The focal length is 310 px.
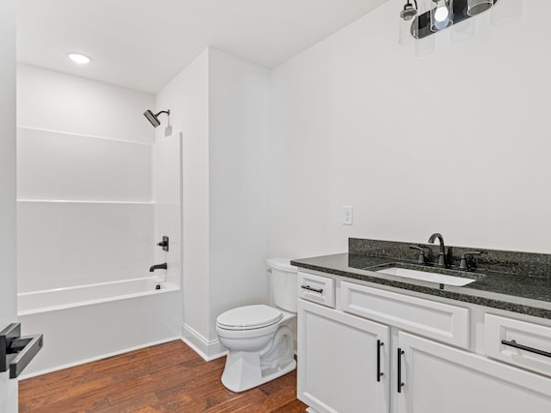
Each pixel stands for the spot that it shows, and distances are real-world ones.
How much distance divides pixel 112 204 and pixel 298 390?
8.58ft

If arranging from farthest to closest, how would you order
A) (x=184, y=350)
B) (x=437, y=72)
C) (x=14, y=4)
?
(x=184, y=350)
(x=437, y=72)
(x=14, y=4)

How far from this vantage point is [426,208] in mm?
1764

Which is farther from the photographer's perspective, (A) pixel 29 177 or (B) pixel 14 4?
(A) pixel 29 177

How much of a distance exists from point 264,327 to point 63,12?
8.12 ft

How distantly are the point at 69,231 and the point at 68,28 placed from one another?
1776 millimetres

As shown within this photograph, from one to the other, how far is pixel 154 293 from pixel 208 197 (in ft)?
3.35

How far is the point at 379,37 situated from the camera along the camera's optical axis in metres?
1.99

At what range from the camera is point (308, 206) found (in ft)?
8.13

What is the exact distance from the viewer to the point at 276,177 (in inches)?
109

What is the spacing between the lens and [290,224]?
2.64 metres

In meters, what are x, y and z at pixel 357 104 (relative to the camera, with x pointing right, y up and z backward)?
(0.56, 0.69, -2.11)

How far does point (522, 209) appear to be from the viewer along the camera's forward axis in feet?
4.64

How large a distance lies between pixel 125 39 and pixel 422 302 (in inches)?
106

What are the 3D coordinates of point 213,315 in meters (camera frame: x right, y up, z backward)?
(-0.49, -0.87, -2.50)

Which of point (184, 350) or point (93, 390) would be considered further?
point (184, 350)

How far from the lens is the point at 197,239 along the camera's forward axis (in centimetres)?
267

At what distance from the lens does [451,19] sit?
1.60 meters

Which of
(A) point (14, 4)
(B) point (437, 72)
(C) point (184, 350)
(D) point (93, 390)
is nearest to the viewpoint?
(A) point (14, 4)

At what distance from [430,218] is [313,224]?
35.6 inches

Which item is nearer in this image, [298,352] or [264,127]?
[298,352]

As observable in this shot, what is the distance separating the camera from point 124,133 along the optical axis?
3.51 meters

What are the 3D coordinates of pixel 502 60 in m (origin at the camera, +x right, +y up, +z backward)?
(1.08, 0.70, -1.47)
